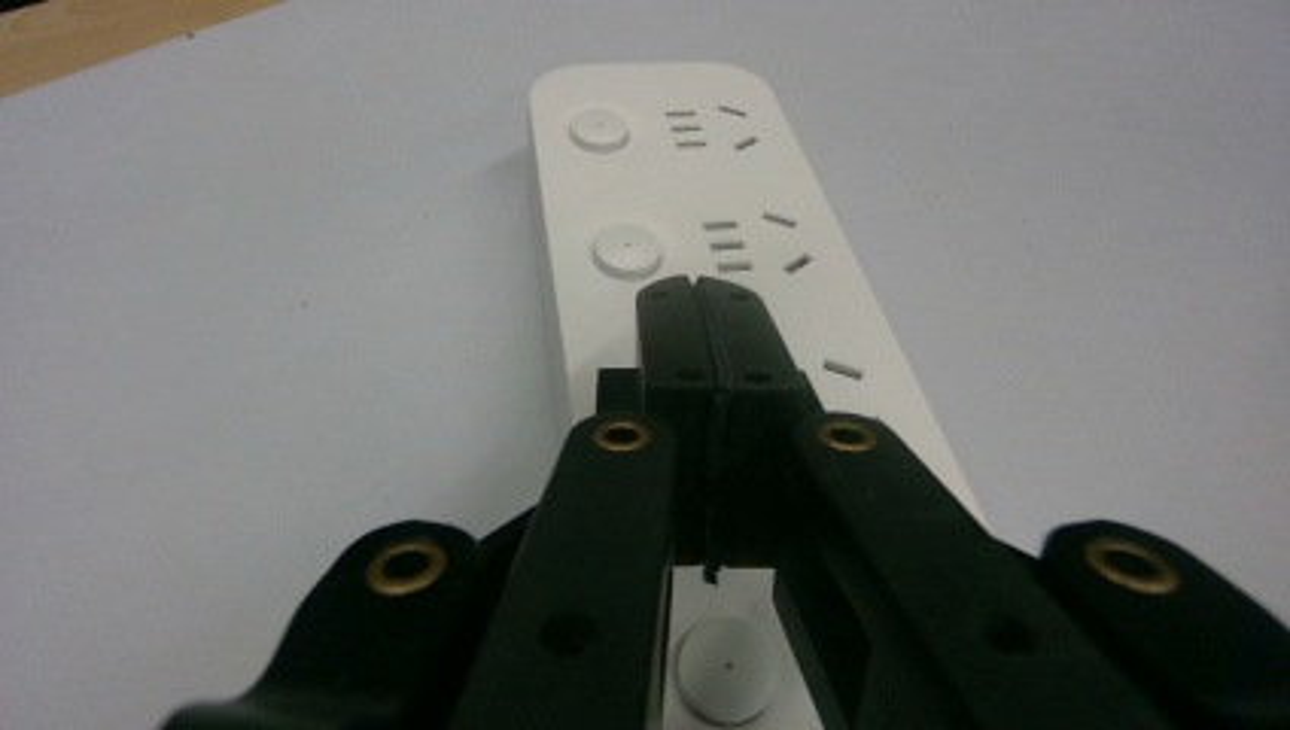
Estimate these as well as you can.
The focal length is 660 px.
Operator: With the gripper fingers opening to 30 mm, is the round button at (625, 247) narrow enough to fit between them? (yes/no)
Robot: yes
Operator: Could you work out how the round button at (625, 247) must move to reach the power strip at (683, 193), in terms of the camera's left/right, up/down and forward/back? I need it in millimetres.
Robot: right: 13 mm, then up: 16 mm, then forward: 15 mm
